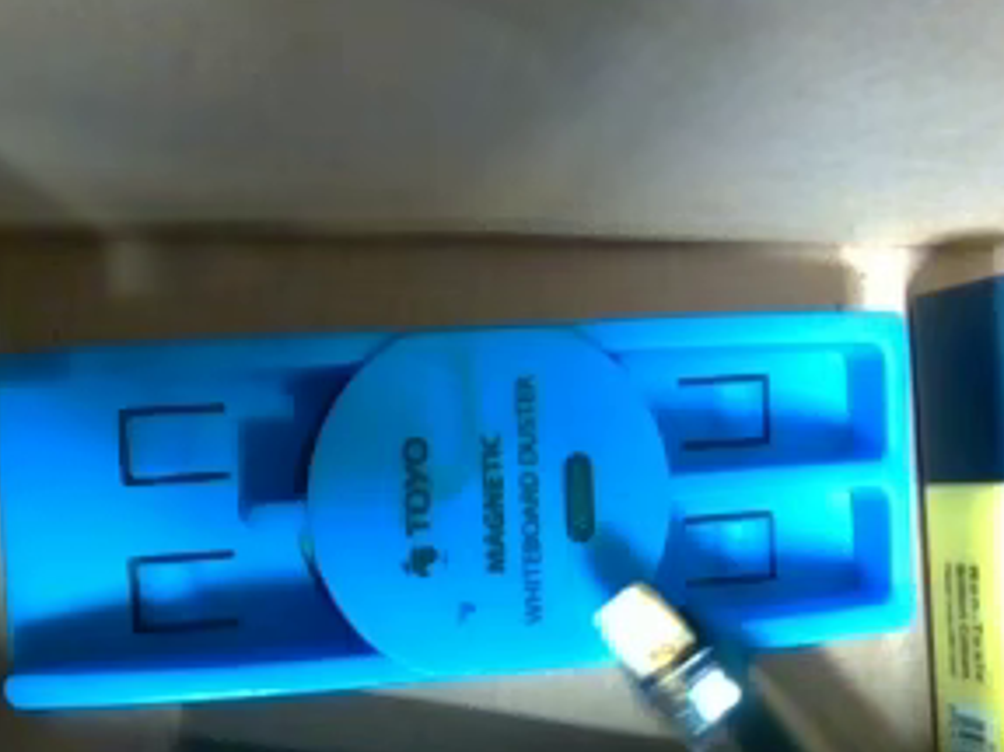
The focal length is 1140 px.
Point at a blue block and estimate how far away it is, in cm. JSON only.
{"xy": [323, 512], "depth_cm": 16.2}
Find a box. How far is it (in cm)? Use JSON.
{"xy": [19, 127], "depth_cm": 13.0}
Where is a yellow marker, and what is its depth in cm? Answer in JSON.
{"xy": [991, 327], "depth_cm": 18.3}
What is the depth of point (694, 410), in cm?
17.6
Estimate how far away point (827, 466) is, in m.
0.180
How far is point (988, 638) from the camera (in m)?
0.187
